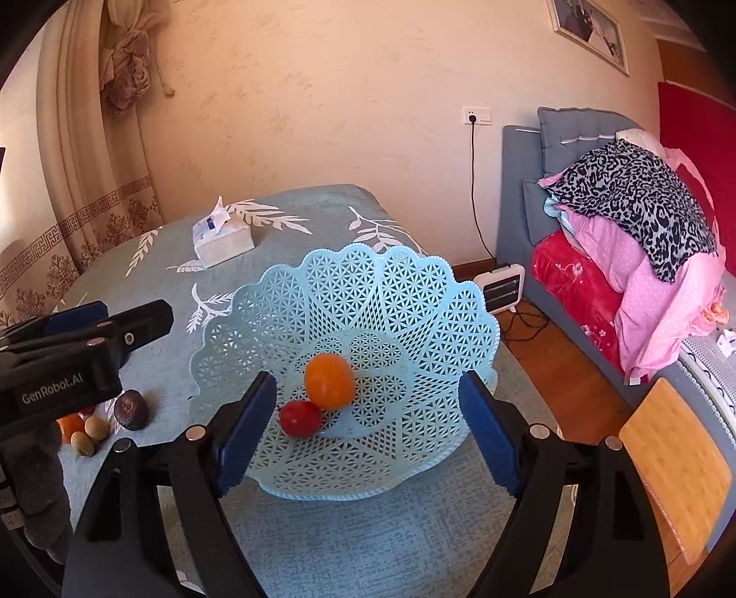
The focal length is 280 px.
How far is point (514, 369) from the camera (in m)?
0.203
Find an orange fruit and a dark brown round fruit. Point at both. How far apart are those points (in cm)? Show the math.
Orange fruit: pixel (328, 376), depth ~ 17.8 cm
Dark brown round fruit: pixel (131, 410), depth ~ 17.7 cm
Difference in the image plane ~ 19.3 cm
Depth difference = 17.8 - 17.7 = 0.1 cm
Total distance = sqrt(difference in the image plane**2 + depth difference**2) = sqrt(19.3**2 + 0.1**2) = 19.3 cm
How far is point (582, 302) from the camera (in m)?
0.936
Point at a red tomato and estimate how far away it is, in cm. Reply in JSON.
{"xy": [300, 418], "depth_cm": 16.6}
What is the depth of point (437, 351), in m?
0.208
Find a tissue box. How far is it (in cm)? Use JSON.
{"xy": [233, 239], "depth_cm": 40.0}
